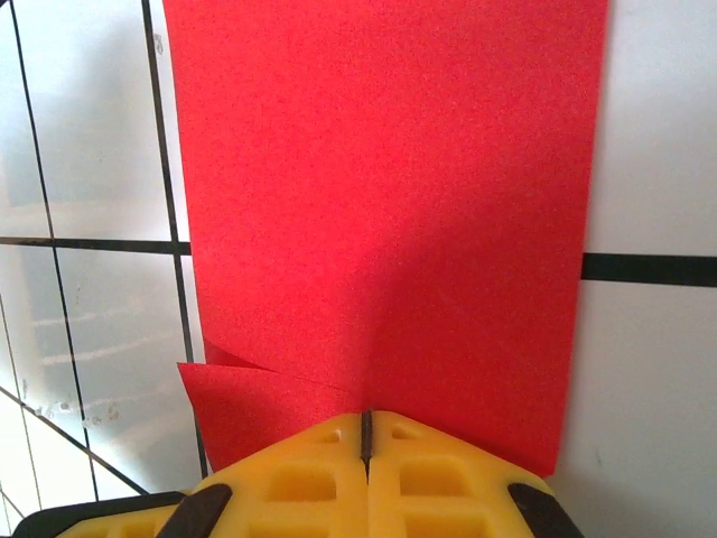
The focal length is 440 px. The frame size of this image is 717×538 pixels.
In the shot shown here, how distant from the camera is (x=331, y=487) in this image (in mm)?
70

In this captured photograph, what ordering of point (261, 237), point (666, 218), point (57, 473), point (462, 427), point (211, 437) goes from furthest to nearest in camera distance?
point (57, 473), point (211, 437), point (261, 237), point (462, 427), point (666, 218)

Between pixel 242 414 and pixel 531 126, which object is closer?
pixel 531 126

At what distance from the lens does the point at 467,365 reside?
0.078 meters

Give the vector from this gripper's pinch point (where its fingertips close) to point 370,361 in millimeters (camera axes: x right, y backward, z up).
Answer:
(0, 2, 16)

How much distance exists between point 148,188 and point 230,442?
8.0cm

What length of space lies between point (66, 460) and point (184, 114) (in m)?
0.213

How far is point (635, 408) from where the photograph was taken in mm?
63

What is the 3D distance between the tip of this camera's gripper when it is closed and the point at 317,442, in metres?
0.020

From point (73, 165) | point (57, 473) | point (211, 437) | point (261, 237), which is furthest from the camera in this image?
point (57, 473)

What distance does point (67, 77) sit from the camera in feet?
0.511

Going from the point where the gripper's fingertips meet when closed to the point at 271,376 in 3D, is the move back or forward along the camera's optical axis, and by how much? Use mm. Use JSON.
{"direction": "forward", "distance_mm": 18}

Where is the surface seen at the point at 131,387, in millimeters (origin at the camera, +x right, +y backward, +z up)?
(-86, -167, -43)

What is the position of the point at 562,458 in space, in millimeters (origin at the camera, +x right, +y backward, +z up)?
(33, -71, -30)

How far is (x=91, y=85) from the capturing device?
0.146m

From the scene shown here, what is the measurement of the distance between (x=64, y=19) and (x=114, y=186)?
6.1cm

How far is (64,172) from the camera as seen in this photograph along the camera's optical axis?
0.172 metres

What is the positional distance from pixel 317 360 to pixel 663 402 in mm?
65

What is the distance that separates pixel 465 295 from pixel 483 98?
3.2 centimetres

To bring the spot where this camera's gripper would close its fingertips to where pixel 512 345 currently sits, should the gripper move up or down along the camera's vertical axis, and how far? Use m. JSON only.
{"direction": "up", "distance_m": 0.023}

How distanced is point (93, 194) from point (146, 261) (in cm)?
4.0

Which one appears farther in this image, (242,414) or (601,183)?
(242,414)

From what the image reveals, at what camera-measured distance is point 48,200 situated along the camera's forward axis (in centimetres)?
18.6

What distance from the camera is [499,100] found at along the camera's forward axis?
0.067 meters

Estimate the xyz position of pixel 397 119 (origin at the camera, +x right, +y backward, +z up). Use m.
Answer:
(0.007, -0.078, 0.027)

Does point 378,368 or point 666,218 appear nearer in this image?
point 666,218

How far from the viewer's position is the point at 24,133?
0.190 meters
